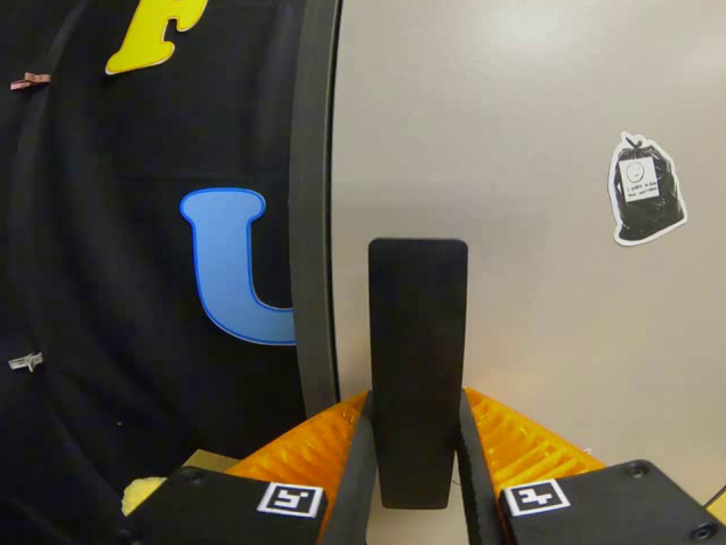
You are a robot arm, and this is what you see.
Guess how far the shoe cabinet door near <569, 93> is from the lens. Roughly is fine.

Roughly 5 in.

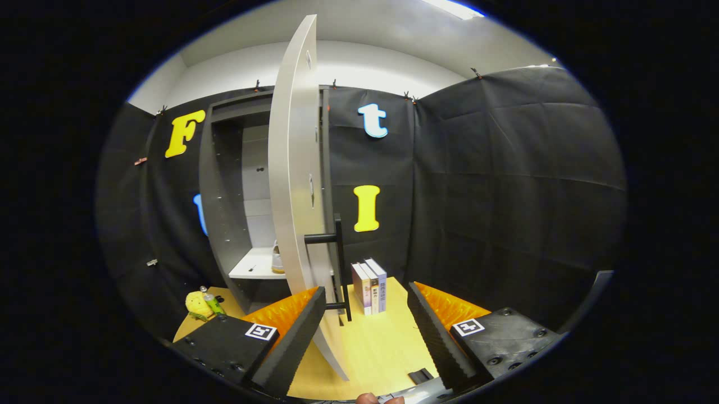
Guess how far the counter near <387, 341> is from the lens. Roughly is fine.

Roughly 19 in.

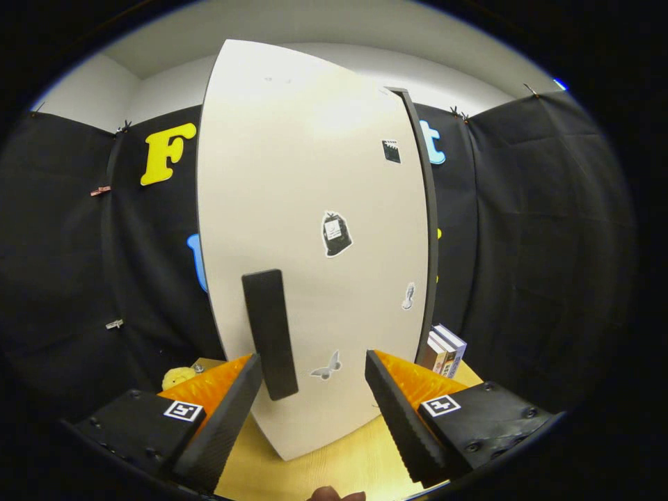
Guess how far point <159, 183> is from the lens. Roughly is fine.

Roughly 27 in.

